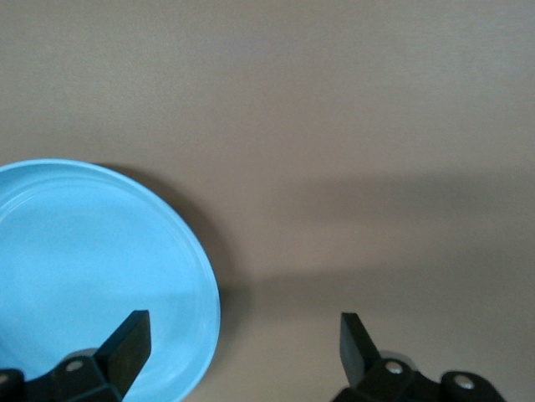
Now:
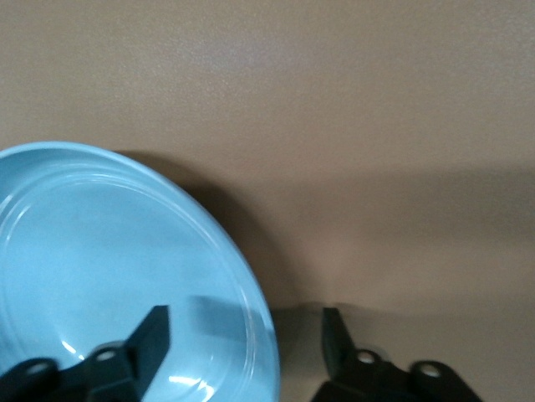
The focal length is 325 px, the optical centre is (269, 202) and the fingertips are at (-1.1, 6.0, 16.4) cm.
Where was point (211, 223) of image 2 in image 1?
[179, 226]
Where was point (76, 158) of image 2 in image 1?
[62, 170]
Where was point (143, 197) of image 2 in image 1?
[121, 203]
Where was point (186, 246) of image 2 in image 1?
[159, 246]
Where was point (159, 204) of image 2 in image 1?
[136, 208]
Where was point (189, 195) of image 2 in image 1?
[163, 201]
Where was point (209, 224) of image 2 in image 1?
[177, 227]
